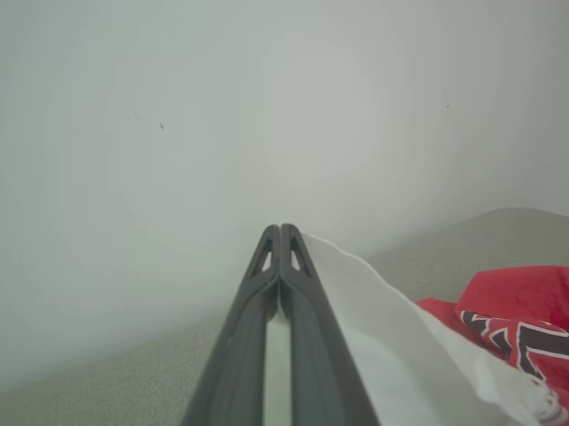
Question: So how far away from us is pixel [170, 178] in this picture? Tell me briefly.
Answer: Pixel [170, 178] is at a depth of 440 mm.

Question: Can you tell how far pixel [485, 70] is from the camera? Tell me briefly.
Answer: By my estimate, pixel [485, 70] is 627 mm from the camera.

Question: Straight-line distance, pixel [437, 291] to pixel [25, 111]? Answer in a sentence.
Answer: The actual distance between pixel [437, 291] and pixel [25, 111] is close to 579 mm.

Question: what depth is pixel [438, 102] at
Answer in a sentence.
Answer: From the viewpoint of this photo, pixel [438, 102] is 602 mm away.

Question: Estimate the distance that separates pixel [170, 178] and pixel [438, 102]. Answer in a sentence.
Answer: Pixel [438, 102] lies at a distance from pixel [170, 178] of about 553 mm.

